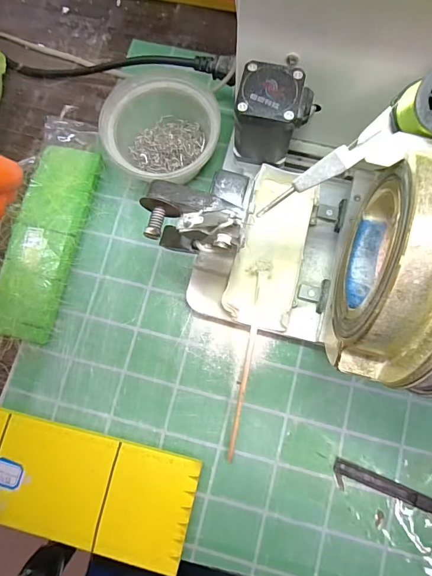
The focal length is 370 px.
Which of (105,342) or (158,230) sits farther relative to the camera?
(105,342)

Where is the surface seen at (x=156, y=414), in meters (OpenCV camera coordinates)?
(-0.050, 0.107, 0.312)

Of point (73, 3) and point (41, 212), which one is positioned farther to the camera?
point (73, 3)

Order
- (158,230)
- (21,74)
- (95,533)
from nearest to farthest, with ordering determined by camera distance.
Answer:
(158,230) < (95,533) < (21,74)

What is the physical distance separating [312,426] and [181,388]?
0.113 meters

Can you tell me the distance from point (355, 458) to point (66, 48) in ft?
1.580

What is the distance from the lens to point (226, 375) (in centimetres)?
31.8

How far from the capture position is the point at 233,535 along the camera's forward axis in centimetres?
29.3

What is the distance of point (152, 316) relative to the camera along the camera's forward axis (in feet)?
1.080

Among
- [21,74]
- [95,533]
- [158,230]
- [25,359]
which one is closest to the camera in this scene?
[158,230]

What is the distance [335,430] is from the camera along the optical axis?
0.306 metres

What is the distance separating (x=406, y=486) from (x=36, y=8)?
583mm

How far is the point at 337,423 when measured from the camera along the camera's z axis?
30.8 centimetres

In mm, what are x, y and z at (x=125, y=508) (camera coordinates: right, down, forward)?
(-71, 172, 288)

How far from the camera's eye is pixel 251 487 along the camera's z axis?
0.299 meters

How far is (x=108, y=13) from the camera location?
1.293 ft

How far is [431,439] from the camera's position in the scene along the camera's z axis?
0.302 meters

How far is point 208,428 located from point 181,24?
405 millimetres

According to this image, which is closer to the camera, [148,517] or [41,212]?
[148,517]

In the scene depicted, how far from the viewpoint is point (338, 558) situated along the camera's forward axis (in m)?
0.287

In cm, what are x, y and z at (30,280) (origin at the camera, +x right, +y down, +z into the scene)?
(-16.3, -0.7, 32.5)

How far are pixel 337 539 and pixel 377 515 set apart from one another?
3.7 cm

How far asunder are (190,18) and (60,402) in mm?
404
